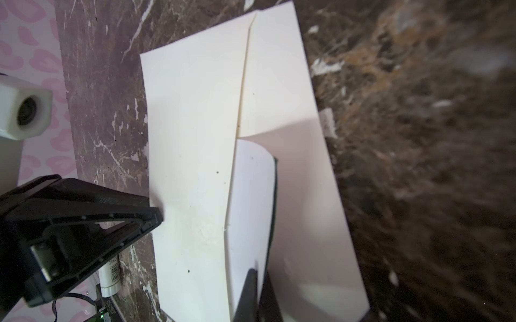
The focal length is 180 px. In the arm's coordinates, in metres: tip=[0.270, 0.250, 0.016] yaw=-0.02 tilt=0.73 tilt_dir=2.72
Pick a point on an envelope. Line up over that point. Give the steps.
Envelope: pixel (228, 84)
Going straight down, the gripper lands at: (259, 260)
Error right in the picture ≈ -0.027 m
Error up in the picture ≈ 0.086 m
Picture right, in the arm's axes = (cos(yaw), sin(yaw)) = (cos(-0.02), sin(-0.02)) = (1.000, -0.020)
Picture up, in the arm's axes = (-sin(yaw), cos(yaw)) = (0.020, 1.000)
Move = error right × picture right + error up × picture up = -0.027 × (1.000, -0.020) + 0.086 × (0.020, 1.000) = (-0.025, 0.087) m
New position = tip + move = (0.270, 0.250) + (-0.025, 0.087) = (0.245, 0.337) m
Distance to move = √((-0.025)² + 0.087²) = 0.091 m
Already lined up (within 0.02 m)? 0.091 ≥ 0.02, so no
